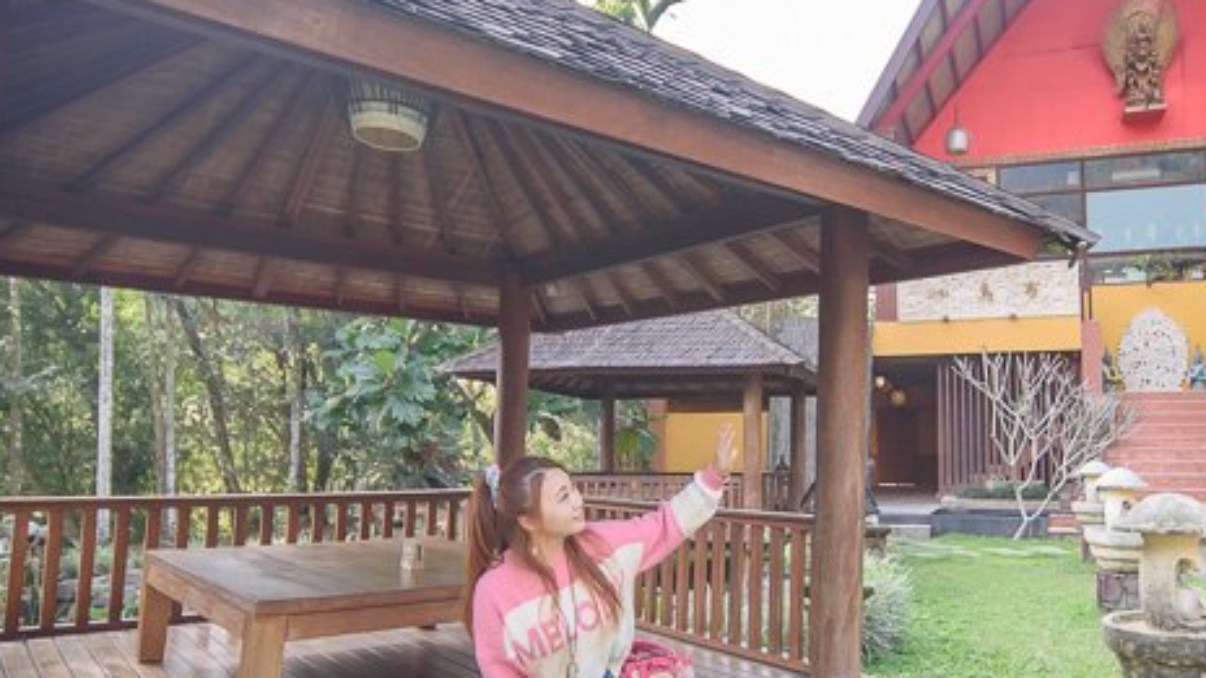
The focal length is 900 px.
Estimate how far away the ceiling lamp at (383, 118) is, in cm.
333.2
